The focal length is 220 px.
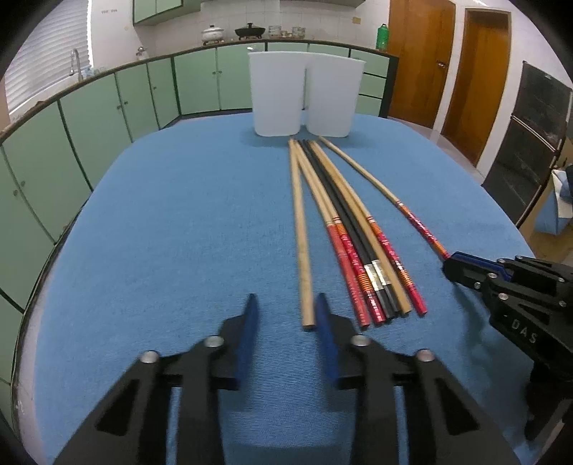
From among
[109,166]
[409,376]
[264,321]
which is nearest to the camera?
[409,376]

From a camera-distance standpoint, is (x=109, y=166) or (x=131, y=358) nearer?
(x=131, y=358)

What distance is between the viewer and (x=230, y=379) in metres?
0.06

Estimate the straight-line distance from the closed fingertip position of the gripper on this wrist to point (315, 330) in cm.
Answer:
2.7

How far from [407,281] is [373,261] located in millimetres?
29

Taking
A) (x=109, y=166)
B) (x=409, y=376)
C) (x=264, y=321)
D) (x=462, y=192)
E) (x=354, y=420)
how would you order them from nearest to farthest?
(x=409, y=376) < (x=354, y=420) < (x=264, y=321) < (x=462, y=192) < (x=109, y=166)

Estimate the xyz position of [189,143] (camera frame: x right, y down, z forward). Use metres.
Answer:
(-0.138, -0.142, 0.269)

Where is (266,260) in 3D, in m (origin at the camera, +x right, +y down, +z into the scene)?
(-0.013, 0.012, 0.147)

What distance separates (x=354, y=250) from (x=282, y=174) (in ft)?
0.36

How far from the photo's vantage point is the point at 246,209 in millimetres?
179

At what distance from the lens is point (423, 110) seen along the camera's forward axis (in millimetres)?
1962

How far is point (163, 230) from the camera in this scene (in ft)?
0.53

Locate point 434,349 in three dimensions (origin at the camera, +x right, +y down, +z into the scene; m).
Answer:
(0.096, 0.069, 0.104)

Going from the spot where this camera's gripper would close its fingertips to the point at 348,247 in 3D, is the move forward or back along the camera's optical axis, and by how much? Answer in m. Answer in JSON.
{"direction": "forward", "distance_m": 0.021}

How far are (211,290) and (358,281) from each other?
95mm

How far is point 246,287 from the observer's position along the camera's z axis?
0.439 ft

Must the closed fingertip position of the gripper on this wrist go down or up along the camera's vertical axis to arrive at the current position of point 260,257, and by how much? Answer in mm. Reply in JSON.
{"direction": "up", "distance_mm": 25}

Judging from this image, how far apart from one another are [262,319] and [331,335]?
0.05 m

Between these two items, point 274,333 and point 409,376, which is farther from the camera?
point 274,333

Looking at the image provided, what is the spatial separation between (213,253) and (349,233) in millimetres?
100

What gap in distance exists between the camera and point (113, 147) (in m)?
1.02

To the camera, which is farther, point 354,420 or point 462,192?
point 462,192

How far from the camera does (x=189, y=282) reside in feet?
0.44

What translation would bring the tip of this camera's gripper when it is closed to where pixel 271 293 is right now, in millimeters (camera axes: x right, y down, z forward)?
(-9, -4, 1)

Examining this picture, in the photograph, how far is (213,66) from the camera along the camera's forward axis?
1.45 meters

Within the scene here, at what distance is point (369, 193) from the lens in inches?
7.87

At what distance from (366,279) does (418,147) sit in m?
0.31
